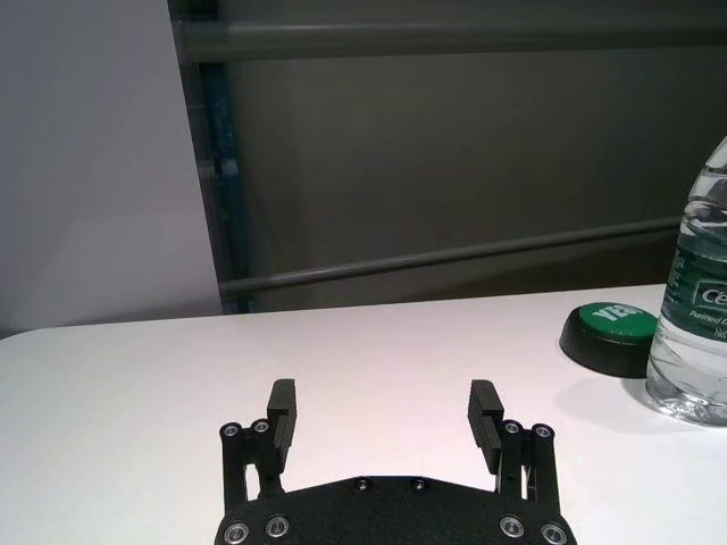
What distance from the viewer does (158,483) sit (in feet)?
0.912

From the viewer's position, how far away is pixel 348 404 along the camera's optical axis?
0.344m

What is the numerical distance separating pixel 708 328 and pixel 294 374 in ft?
0.991

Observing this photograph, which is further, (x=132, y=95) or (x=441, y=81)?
(x=441, y=81)

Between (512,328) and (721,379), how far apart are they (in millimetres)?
176

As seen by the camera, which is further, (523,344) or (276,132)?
(276,132)

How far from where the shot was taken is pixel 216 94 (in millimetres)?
755

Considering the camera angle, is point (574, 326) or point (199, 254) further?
point (199, 254)

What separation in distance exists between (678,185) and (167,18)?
1128 millimetres

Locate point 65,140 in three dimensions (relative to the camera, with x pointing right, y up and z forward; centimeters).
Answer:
(-27.8, 12.5, 41.7)

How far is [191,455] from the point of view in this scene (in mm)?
299

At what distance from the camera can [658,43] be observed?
77.7cm

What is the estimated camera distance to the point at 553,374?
1.209ft

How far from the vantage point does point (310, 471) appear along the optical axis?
28.3 centimetres

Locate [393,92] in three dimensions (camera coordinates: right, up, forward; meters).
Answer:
(0.063, 0.331, 0.819)

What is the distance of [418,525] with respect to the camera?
0.308 ft

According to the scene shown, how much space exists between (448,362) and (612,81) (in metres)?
0.831

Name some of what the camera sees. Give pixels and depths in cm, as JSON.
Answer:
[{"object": "bottle", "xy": [695, 295], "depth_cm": 28.1}]
